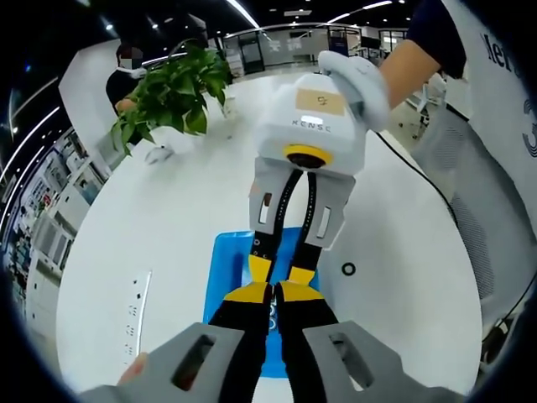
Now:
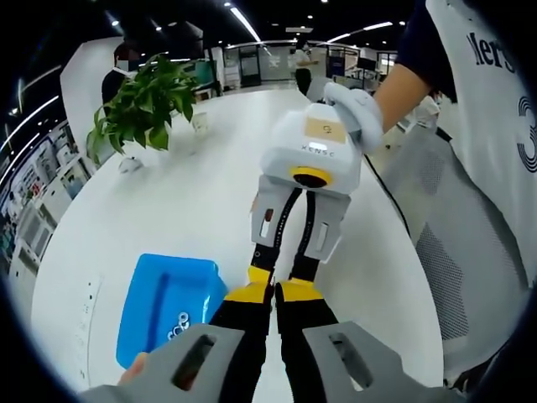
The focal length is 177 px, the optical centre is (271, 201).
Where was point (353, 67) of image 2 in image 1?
[357, 46]
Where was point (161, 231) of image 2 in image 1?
[221, 212]
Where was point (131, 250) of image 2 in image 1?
[187, 237]
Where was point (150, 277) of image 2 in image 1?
[228, 258]
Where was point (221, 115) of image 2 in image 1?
[242, 100]
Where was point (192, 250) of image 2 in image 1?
hidden
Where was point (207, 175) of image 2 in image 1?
[255, 154]
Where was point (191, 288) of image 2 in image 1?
hidden
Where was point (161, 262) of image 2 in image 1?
[243, 238]
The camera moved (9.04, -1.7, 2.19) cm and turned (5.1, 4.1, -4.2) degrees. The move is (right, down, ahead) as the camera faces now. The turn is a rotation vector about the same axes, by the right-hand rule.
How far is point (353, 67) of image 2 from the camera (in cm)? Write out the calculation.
In image 1: (357, 46)
Lens distortion: too large to triangulate
Depth by eye: about 361.2 cm
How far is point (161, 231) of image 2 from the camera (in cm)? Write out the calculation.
In image 1: (221, 212)
Lens distortion: too large to triangulate
Depth by eye: about 28.4 cm
